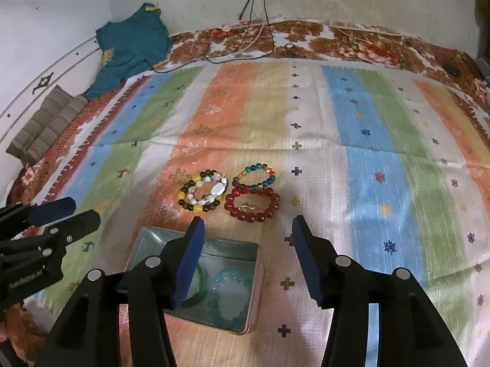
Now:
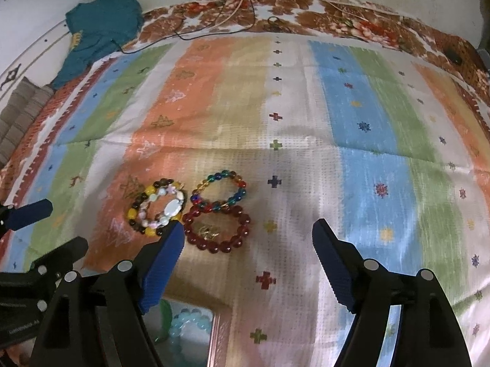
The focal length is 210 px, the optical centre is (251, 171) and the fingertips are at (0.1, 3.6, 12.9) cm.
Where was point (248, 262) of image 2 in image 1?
[278, 227]
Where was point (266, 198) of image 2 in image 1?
[290, 182]
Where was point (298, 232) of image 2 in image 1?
[316, 205]
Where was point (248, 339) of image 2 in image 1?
[278, 287]
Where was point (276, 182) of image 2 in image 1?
[298, 172]
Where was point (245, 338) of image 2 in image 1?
[276, 286]
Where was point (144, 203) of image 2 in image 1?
[191, 188]
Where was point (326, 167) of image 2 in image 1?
[336, 160]
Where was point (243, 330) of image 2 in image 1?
[275, 279]
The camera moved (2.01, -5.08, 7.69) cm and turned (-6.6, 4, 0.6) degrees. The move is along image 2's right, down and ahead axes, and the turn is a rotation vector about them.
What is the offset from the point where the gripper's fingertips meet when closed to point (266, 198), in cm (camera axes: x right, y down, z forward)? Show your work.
Match in image 1: (290, 182)
Lens distortion: small
Corrected for the turn = (290, 182) rotated by (6.6, -4, -0.6) degrees = (275, 157)
Disparity in y = 157 - 198 = -41 px
Pixels from centre = 157 - 171 = -14 px
Depth = (focal length × move down - pixels from centre × move ahead) / disparity = (210 × (-5.08) - (-14) × 7.69) / (-41) = (-1066.8 - (-107.66)) / (-41) = -959.14 / (-41) = 23.4 cm
Right of the camera = (x - centre x) × depth / focal length = (266 - 251) × 23.4 / 210 = 1.7 cm
Down from the camera = (y - centre y) × depth / focal length = (198 - 171) × 23.4 / 210 = 3.0 cm
Offset = (right, down, depth) - fingertips = (1.7, 3.0, 23.4) - (0.1, 3.6, 12.9) = (1.6, -0.6, 10.5) cm
Would closing now pinch that exact spot? no
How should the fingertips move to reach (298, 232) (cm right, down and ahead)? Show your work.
Match in image 1: (316, 205)
Lens distortion: small
Corrected for the turn = (316, 205) rotated by (6.6, -4, -0.6) degrees = (300, 180)
Disparity in y = 180 - 232 = -52 px
Pixels from centre = 180 - 171 = 9 px
Depth = (focal length × move down - pixels from centre × move ahead) / disparity = (210 × (-5.08) - 9 × 7.69) / (-52) = (-1066.8 - 69.21) / (-52) = -1136.01 / (-52) = 21.8 cm
Right of the camera ≈ 5.1 cm
Down from the camera ≈ 6.6 cm
Offset = (right, down, depth) - fingertips = (5.1, 6.6, 21.8) - (0.1, 3.6, 12.9) = (5.0, 3.0, 8.9) cm
Would closing now pinch that exact spot? no
